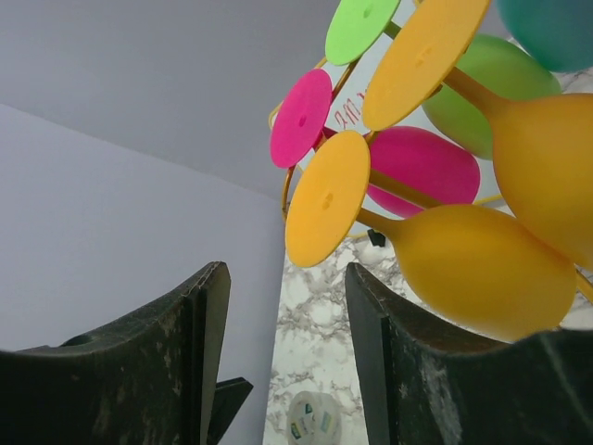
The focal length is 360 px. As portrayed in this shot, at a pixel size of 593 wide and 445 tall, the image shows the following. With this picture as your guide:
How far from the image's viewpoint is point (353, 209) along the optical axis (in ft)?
0.532

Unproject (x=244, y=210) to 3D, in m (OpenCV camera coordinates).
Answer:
(-0.157, -0.040, 1.033)

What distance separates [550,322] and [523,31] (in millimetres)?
201

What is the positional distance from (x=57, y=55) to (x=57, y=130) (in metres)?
0.247

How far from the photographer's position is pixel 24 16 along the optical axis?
0.571 m

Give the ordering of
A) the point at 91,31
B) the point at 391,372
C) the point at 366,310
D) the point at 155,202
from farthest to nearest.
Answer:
the point at 155,202 > the point at 91,31 > the point at 366,310 > the point at 391,372

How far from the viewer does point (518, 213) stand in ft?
0.648

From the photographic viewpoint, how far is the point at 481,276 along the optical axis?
0.200 m

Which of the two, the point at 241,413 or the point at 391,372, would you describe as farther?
the point at 241,413

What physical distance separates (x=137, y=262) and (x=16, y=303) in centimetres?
23.4

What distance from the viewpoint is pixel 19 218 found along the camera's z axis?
74.1 cm

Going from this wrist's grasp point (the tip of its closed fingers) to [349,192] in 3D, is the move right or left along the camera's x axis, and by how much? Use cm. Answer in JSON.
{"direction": "right", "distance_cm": 2.9}

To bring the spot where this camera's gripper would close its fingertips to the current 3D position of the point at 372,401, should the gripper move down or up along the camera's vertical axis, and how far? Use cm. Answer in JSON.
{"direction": "down", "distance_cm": 2.6}

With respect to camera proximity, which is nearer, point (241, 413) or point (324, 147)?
point (324, 147)

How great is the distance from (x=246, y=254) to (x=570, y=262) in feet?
2.738

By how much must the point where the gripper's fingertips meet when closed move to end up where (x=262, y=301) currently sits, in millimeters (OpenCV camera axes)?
(-92, 184, 819)

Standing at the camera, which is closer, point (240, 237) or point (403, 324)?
point (403, 324)

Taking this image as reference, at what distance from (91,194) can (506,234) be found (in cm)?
86.8

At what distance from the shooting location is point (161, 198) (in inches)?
36.08

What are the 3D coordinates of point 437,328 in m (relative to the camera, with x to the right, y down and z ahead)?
(0.030, 0.023, 0.079)

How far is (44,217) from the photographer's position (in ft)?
2.514

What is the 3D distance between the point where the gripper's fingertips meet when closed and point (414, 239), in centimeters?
9.4

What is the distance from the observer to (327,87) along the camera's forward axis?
0.241m

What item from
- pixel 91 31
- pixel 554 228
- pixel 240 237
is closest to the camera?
pixel 554 228

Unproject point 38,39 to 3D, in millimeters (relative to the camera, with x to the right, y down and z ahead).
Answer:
(-444, -316, 611)

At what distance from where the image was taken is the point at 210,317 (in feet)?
0.386

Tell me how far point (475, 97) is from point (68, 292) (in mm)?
825
